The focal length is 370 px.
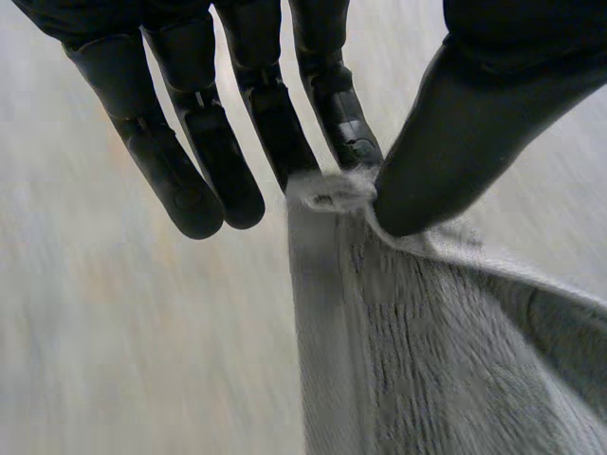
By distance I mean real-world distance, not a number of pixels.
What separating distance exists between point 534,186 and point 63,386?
81.5cm

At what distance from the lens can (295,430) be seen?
0.481 m

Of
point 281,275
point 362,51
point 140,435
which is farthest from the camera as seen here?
point 362,51

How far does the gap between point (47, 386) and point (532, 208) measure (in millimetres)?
798

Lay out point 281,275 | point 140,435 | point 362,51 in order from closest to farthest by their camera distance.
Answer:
point 140,435
point 281,275
point 362,51

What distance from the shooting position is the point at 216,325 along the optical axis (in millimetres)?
495

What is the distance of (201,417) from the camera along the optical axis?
1.510 feet

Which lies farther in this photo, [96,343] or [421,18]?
[421,18]

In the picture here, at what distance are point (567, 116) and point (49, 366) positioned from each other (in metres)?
1.011

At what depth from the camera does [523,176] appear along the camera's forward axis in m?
0.701

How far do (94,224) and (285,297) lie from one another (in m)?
0.275

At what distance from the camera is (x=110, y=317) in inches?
18.39

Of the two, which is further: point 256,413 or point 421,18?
point 421,18

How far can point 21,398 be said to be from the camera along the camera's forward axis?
1.387ft

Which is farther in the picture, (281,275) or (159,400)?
(281,275)

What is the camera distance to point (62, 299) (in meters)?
0.460

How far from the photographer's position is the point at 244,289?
51.7cm

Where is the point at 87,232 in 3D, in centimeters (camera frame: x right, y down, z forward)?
(-28.6, 0.3, 48.9)

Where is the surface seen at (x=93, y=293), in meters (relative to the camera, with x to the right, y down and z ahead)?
(-0.268, 0.080, 0.470)

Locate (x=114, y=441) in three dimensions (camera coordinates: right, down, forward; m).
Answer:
(-0.223, 0.247, 0.432)

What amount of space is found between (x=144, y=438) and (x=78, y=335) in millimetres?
149

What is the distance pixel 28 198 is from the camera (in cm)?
48.3

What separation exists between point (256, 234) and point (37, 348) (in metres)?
0.301
